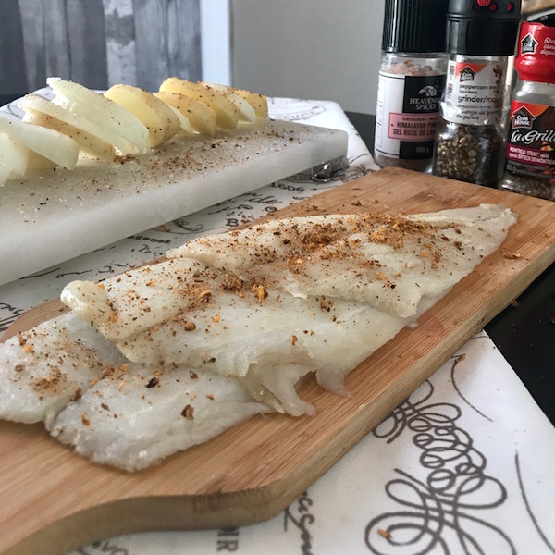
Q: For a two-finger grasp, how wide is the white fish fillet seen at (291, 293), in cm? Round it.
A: 9 cm.
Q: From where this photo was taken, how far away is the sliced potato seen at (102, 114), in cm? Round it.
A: 59 cm.
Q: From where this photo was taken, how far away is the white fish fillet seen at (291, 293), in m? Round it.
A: 0.47 m.
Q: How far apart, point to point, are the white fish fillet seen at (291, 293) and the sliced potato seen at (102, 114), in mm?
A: 194 mm.
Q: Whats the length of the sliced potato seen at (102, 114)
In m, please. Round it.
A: 0.07 m.
